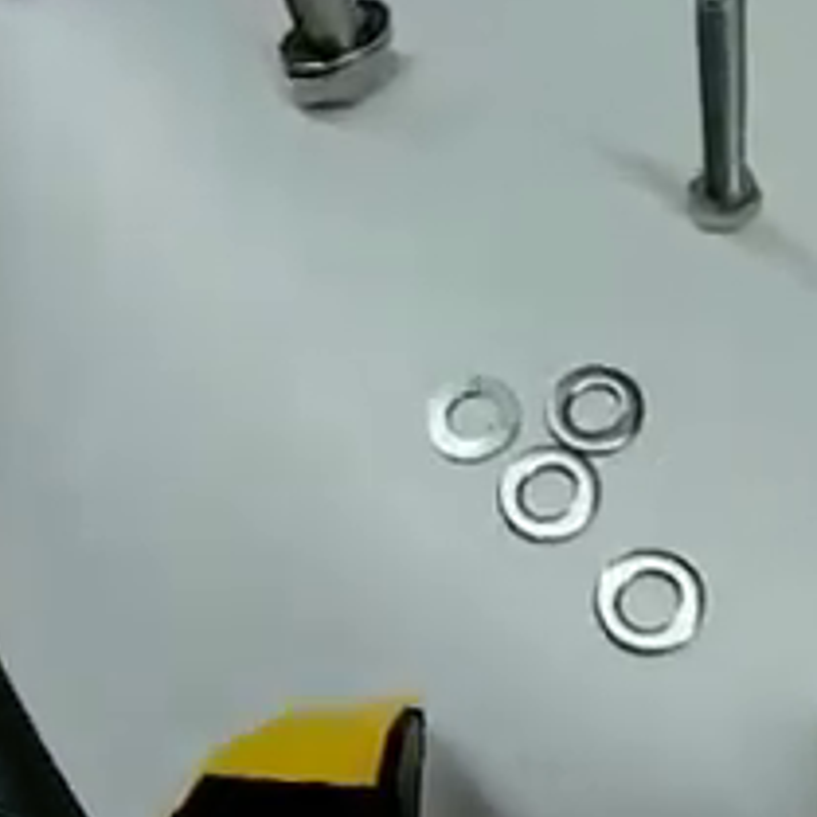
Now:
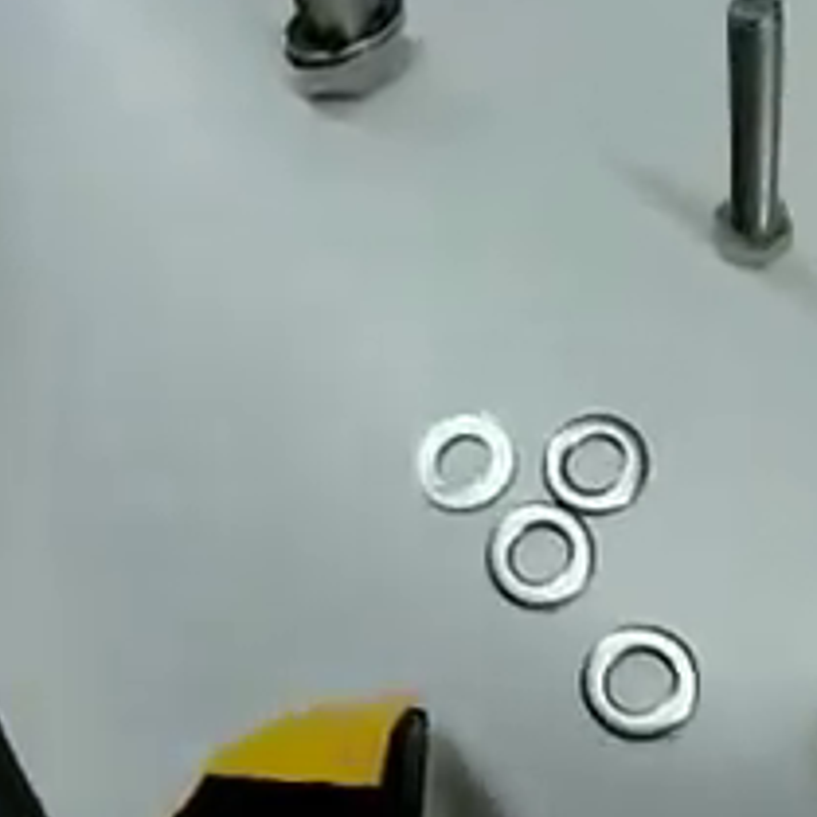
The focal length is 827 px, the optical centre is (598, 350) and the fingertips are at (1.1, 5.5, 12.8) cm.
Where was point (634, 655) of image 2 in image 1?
[643, 578]
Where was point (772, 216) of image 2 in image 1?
[741, 184]
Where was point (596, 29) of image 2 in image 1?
[570, 32]
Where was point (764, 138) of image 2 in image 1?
[731, 112]
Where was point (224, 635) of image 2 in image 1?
[243, 602]
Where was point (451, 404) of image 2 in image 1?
[454, 368]
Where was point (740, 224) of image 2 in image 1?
[713, 193]
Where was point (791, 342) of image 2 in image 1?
[769, 298]
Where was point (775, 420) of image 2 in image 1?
[758, 363]
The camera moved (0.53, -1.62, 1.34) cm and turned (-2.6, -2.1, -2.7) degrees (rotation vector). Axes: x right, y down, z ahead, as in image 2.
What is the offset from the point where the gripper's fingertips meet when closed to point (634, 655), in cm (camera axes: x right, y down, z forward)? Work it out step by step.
Same point in image 1: (643, 578)
Lens distortion: small
Corrected for the turn = (643, 578) rotated by (2.6, 2.1, 2.7) degrees = (663, 541)
Shift in y = 541 - 655 = -114 px
Pixels from centre = 541 - 350 = 191 px
Depth = (focal length · move down - pixels from centre · move ahead) / shift = (827 · (-1.62) - 191 · 1.34) / (-114) = (-1339.74 - 255.94) / (-114) = -1595.68 / (-114) = 14.0 cm
Right of the camera ≈ 0.6 cm
Down from the camera ≈ 5.4 cm
Offset = (right, down, depth) - fingertips = (0.6, 5.4, 14.0) - (1.1, 5.5, 12.8) = (-0.5, -0.1, 1.2) cm
Would closing now pinch that exact spot? maybe
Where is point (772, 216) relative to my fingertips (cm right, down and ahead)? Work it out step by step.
Same point in image 1: (741, 184)
Lens distortion: small
Corrected for the turn = (741, 184) rotated by (2.6, 2.1, 2.7) degrees = (783, 151)
Shift in y = 151 - 216 = -65 px
Pixels from centre = 151 - 350 = -199 px
Depth = (focal length · move down - pixels from centre · move ahead) / shift = (827 · (-1.62) - (-199) · 1.34) / (-65) = (-1339.74 - (-266.66)) / (-65) = -1073.08 / (-65) = 16.5 cm
Right of the camera = (x - centre x) · depth / focal length = (772 - 598) · 16.5 / 827 = 3.5 cm
Down from the camera = (y - centre y) · depth / focal length = (216 - 350) · 16.5 / 827 = -2.7 cm
Offset = (right, down, depth) - fingertips = (3.5, -2.7, 16.5) - (1.1, 5.5, 12.8) = (2.4, -8.2, 3.7) cm
Would closing now pinch that exact spot? no
